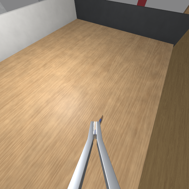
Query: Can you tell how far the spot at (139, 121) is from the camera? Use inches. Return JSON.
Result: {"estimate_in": 14.2}
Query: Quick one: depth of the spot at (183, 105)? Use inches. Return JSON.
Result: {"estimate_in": 44.1}
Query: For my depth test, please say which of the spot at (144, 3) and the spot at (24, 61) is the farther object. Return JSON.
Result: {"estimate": "spot at (144, 3)"}
